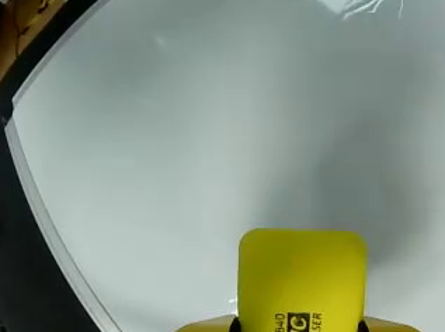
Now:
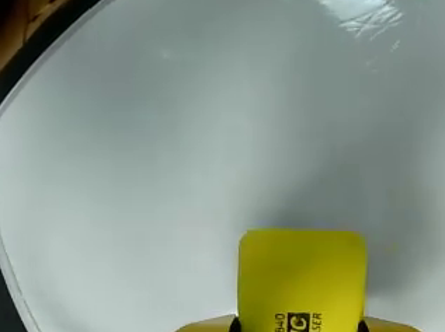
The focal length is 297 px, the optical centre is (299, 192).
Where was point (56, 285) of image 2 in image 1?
[100, 212]
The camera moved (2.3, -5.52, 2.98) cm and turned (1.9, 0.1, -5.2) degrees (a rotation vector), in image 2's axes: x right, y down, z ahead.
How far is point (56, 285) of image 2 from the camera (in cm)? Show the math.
Same point in image 1: (100, 212)
Lens distortion: too large to triangulate
Depth by eye ~ 14.2 cm
